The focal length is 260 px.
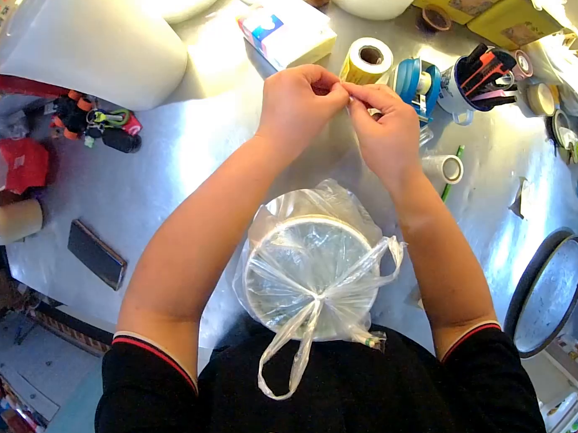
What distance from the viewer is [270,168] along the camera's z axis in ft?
0.754

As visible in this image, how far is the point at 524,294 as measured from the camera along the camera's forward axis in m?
0.402

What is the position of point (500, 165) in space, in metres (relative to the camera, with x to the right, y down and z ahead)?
(0.429, -0.114, 0.386)

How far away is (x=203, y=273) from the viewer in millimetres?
217

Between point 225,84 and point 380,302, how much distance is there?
45.7cm

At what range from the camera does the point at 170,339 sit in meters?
0.188

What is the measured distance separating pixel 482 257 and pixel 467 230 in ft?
0.243

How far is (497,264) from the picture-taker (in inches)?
15.57

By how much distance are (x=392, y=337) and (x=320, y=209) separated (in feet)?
1.108

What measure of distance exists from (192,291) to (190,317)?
0.027m

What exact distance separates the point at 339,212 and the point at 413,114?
0.413ft

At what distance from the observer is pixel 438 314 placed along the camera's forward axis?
0.835ft

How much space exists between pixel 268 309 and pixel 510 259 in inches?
20.64

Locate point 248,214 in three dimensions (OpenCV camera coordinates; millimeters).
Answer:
(-37, -2, 231)

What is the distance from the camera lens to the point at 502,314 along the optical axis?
418mm

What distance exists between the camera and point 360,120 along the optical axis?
0.242m

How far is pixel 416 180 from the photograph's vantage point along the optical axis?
9.18 inches

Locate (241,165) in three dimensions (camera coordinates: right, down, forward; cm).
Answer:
(-4.3, -4.7, 22.9)
